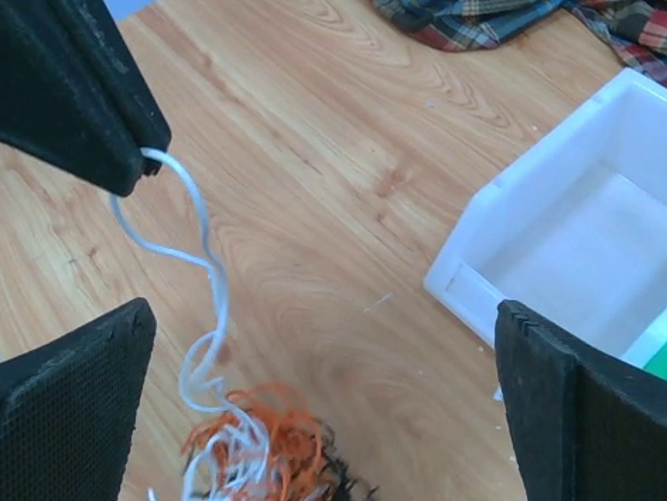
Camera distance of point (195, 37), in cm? 54.9 centimeters
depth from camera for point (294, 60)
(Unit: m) 0.520 meters
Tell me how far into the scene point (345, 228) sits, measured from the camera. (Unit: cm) 42.6 centimeters
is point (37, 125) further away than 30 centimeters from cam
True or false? false
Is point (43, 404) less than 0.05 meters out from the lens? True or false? false
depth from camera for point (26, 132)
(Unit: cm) 12.5 centimeters
